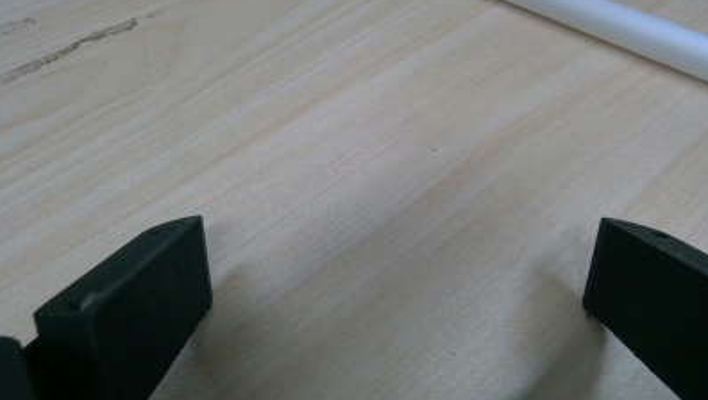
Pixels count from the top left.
Input: Distance between the spot at pixel (324, 25) and the long thin white plastic tube at (628, 31) please
(in m)
Output: 0.108 meters
Input: Estimate the distance from the camera to the spot at pixel (213, 179). (in m)
Output: 0.114 meters
Input: If I'm looking through this camera, how far away is the spot at pixel (193, 79)? (in m)
Output: 0.132 meters
Input: How far from the camera would you say the long thin white plastic tube at (628, 31) is? (in m)
Output: 0.133 meters
Input: What is the depth value of the spot at pixel (487, 56)? (in m)
Output: 0.135 meters
Input: I'm trying to tell which is farther from the camera, the spot at pixel (574, 138) or the spot at pixel (324, 25).
Output: The spot at pixel (324, 25)
Input: From this vantage point, how far off is the spot at pixel (396, 154)? (in m)
Output: 0.117 meters
Input: Could you work out the distance between the spot at pixel (193, 79) and the spot at pixel (574, 138)? (in m)
Output: 0.125 meters
